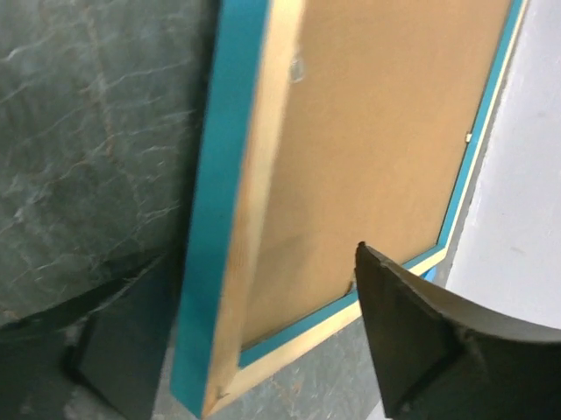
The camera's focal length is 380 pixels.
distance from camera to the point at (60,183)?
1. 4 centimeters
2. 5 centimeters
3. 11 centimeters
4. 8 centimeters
3
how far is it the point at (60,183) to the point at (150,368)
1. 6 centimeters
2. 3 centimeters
1
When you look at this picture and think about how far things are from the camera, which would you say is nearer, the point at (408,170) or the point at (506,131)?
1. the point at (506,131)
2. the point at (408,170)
2
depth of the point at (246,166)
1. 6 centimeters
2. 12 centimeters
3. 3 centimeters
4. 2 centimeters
2
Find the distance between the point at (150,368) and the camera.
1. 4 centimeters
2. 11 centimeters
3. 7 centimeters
2
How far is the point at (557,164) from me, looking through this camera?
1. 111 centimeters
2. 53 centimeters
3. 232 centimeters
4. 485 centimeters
2
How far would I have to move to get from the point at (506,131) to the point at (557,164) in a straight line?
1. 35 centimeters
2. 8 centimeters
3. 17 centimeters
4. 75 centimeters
2
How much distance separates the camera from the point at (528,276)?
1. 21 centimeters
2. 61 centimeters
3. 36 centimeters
2
